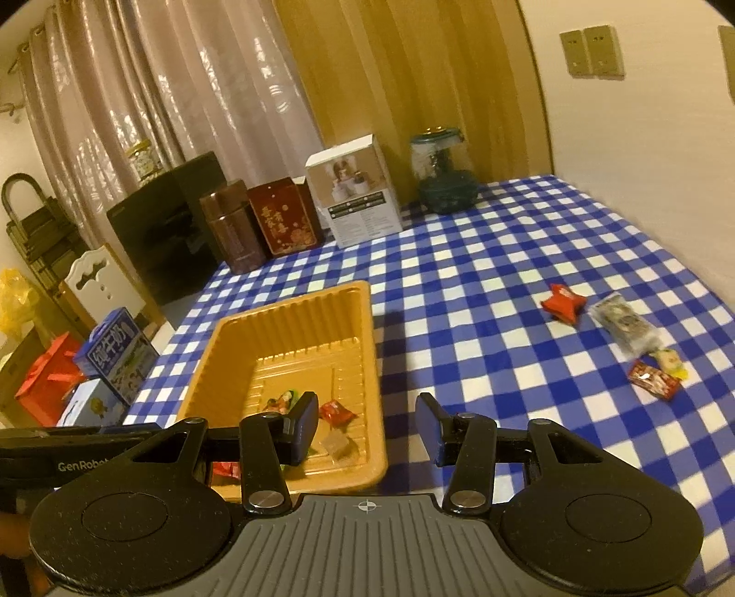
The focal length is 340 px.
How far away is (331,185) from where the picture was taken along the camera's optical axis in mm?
599

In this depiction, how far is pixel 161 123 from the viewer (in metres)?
1.259

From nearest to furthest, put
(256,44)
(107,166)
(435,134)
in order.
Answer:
(435,134) → (256,44) → (107,166)

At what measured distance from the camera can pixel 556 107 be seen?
0.549 meters

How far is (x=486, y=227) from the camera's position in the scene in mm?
565

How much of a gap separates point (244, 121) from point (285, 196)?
1057 mm

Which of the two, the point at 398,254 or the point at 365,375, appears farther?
the point at 398,254

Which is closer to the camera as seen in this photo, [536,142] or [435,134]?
[435,134]

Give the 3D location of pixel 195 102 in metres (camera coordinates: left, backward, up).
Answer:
(0.826, -1.270, 1.040)

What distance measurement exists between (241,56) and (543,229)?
1503 mm

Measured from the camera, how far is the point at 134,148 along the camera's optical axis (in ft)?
2.558

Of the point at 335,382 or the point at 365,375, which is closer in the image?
the point at 365,375

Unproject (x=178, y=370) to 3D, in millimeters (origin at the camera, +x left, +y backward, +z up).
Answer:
(302, -494, -84)

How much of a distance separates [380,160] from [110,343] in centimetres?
86.6

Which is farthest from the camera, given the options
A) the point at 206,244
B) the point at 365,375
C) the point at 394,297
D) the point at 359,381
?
the point at 206,244

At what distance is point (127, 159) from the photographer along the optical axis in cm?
138.4

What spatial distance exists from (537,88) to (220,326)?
0.789 meters

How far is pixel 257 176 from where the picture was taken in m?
1.520

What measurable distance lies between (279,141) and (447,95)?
3.523ft

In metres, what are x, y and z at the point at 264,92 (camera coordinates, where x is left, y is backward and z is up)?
(0.462, -1.271, 1.026)

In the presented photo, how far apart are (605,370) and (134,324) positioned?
3.725 feet

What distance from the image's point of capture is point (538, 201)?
0.588m

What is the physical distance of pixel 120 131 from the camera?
4.163 ft
